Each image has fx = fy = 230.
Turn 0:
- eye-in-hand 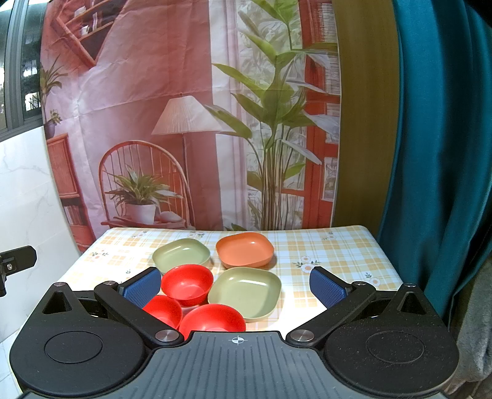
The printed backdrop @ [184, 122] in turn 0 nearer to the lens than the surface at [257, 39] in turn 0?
No
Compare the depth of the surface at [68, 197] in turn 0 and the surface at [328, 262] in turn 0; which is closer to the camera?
The surface at [328, 262] in turn 0
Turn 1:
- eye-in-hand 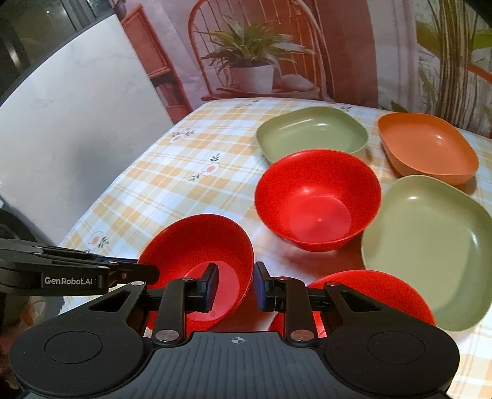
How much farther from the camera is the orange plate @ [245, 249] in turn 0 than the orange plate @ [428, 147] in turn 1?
410 mm
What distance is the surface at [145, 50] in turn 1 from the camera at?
655 mm
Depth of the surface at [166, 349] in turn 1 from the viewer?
50 mm
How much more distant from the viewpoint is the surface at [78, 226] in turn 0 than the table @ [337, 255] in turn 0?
373 mm
